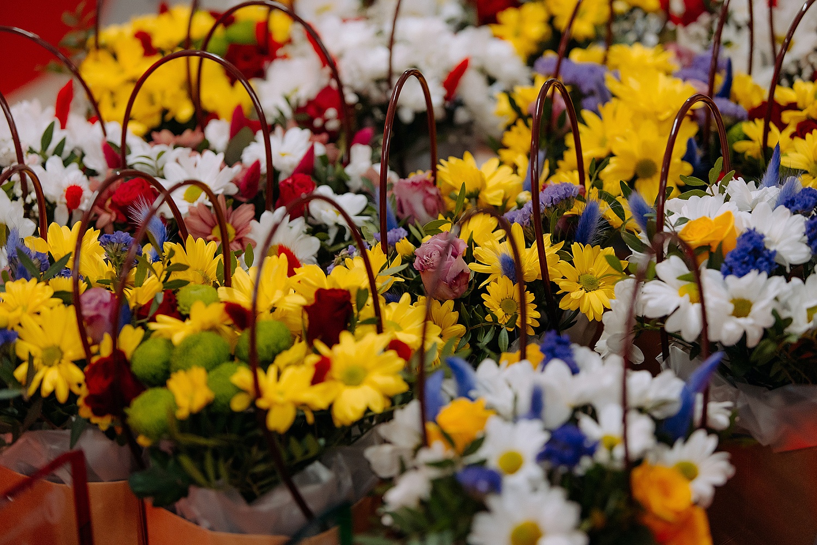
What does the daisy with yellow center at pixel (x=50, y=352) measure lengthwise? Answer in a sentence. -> The estimate for the length of the daisy with yellow center at pixel (x=50, y=352) is 7.0 cm.
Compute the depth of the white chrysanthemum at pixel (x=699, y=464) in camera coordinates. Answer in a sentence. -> The scene depth at the white chrysanthemum at pixel (x=699, y=464) is 61.8 cm.
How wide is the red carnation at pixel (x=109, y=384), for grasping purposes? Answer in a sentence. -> The red carnation at pixel (x=109, y=384) is approximately 4.9 cm in width.
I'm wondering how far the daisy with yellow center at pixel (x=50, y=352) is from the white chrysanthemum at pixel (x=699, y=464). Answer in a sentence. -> In the real scene, the white chrysanthemum at pixel (x=699, y=464) and the daisy with yellow center at pixel (x=50, y=352) are separated by 46.4 cm, point to point.
